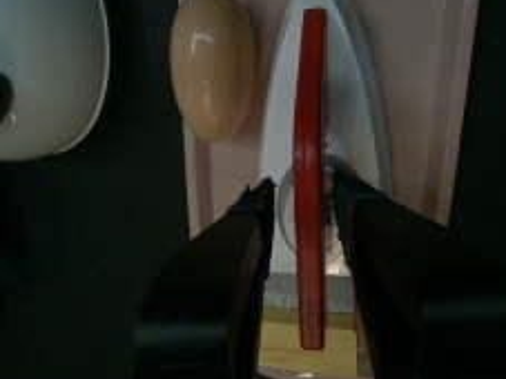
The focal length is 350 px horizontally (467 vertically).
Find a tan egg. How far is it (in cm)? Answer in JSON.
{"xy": [212, 63], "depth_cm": 16.4}
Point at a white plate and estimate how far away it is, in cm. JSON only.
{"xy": [45, 23], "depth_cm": 17.2}
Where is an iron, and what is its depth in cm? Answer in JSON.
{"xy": [313, 134], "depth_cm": 12.3}
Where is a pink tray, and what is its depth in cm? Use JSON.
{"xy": [424, 1], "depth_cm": 17.3}
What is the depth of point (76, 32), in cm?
18.4
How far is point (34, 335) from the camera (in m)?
0.293
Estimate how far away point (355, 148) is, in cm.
16.8
